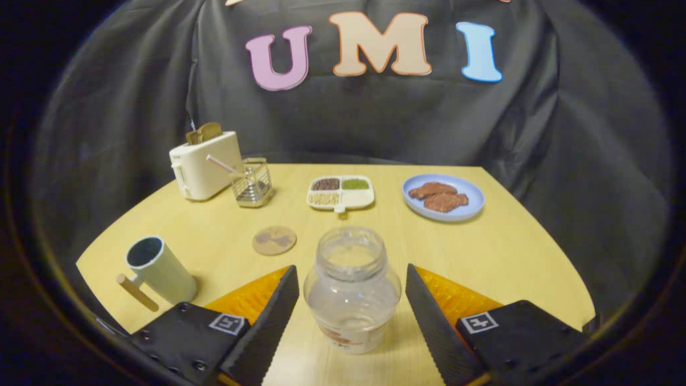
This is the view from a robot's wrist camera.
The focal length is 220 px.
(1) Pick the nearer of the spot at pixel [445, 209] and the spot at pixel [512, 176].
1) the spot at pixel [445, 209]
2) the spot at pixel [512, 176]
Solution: 1) the spot at pixel [445, 209]
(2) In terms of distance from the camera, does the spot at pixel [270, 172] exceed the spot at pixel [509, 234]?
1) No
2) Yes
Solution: 2) Yes
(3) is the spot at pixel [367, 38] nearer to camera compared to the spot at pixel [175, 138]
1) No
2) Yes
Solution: 2) Yes
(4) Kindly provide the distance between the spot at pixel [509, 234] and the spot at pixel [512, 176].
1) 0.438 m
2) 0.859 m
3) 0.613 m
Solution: 1) 0.438 m
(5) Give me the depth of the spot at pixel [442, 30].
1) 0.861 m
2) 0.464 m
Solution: 2) 0.464 m
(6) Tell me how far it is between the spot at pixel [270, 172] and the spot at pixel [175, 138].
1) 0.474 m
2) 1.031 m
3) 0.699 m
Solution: 3) 0.699 m
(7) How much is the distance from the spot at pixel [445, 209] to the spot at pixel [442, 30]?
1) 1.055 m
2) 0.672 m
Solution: 2) 0.672 m
